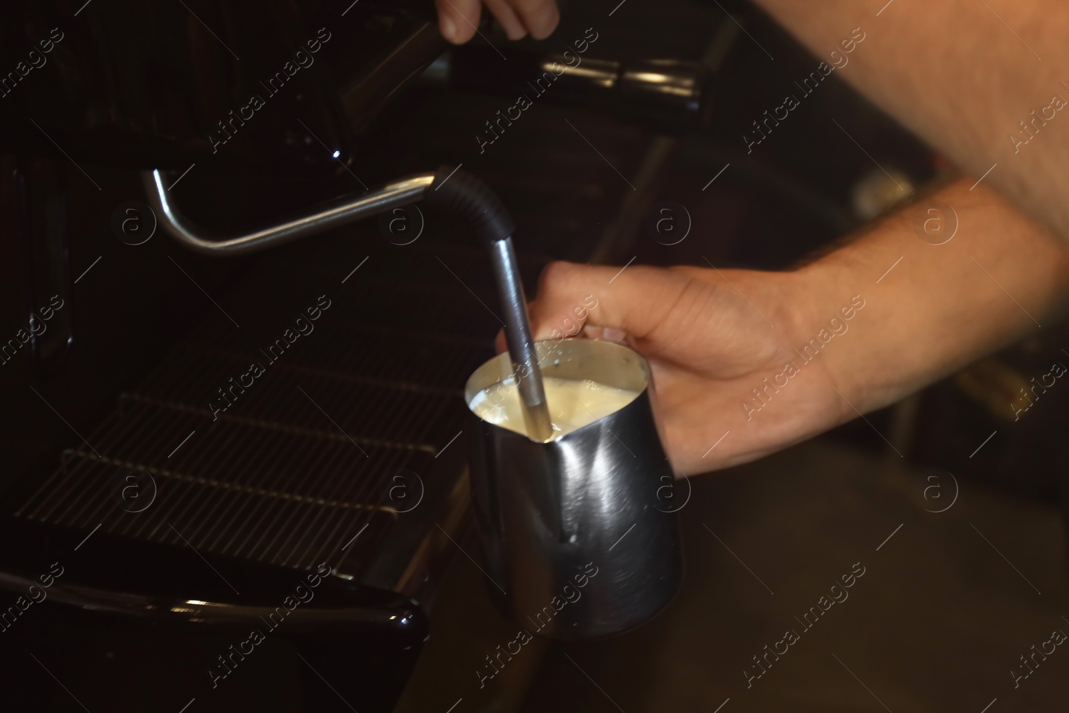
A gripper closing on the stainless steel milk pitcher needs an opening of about 7 centimeters.
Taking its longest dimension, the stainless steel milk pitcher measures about 12 centimeters.
